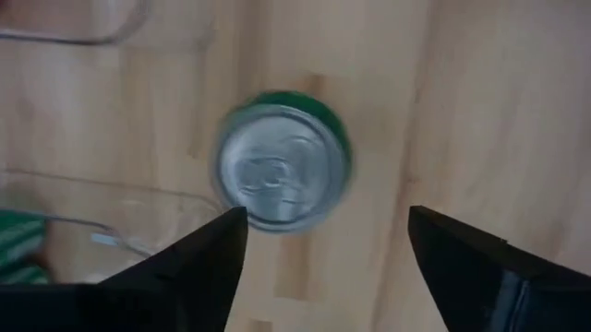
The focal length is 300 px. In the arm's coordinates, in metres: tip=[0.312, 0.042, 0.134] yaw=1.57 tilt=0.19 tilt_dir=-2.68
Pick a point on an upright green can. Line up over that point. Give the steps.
Upright green can: pixel (283, 166)
Where the gripper would land: (325, 208)
Error right in the image ≈ -0.017 m
Error up in the image ≈ 0.018 m
Image right, in the arm's axes = (cos(yaw), sin(yaw)) = (cos(1.57), sin(1.57)) = (0.001, 1.000)
Image up, in the arm's axes = (-sin(yaw), cos(yaw)) = (-1.000, 0.001)
Move = error right × image right + error up × image up = -0.017 × (0.001, 1.000) + 0.018 × (-1.000, 0.001) = (-0.018, -0.017) m
Target = tip + move = (0.312, 0.042) + (-0.018, -0.017) = (0.294, 0.025) m
Distance to move = √((-0.018)² + (-0.017)²) = 0.025 m
Lined up to begin with (within 0.02 m)? 0.025 ≥ 0.02, so no
